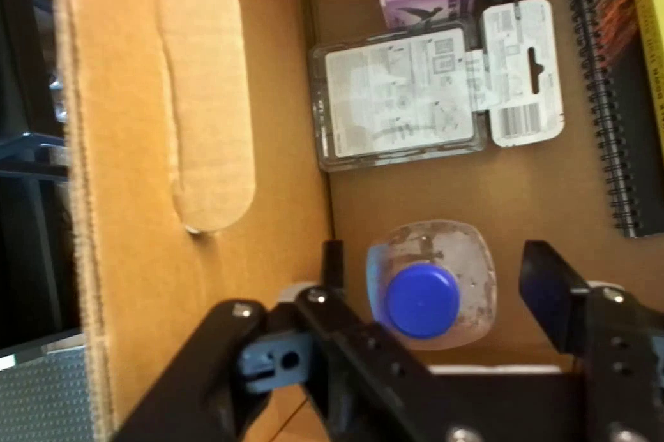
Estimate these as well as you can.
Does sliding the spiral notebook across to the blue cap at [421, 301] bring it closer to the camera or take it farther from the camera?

closer

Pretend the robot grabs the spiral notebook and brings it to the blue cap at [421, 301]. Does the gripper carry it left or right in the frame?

left

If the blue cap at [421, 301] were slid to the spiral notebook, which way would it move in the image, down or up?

up

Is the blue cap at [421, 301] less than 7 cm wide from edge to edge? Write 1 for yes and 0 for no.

1

